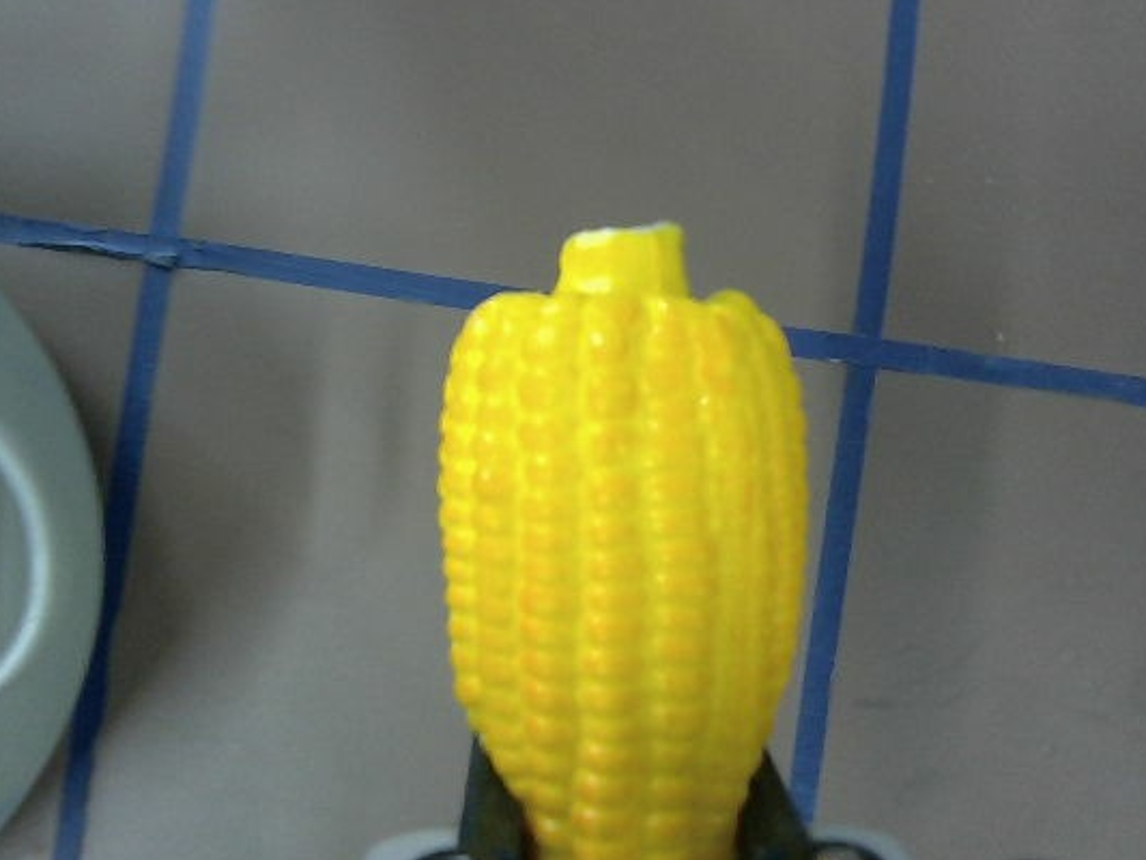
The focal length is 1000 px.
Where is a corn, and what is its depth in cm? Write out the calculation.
Pixel: (620, 489)
Edge pixels: (448, 581), (800, 581)
Size in pixels = 800 − 448 = 352 px
True size ≈ 4.8 cm
Distance from the camera = focal length × true size ÷ size in pixels = 1000 × 4.8 ÷ 352 = 13.6 cm
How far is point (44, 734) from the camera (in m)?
0.292
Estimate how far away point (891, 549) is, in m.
0.338
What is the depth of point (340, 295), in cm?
34.1
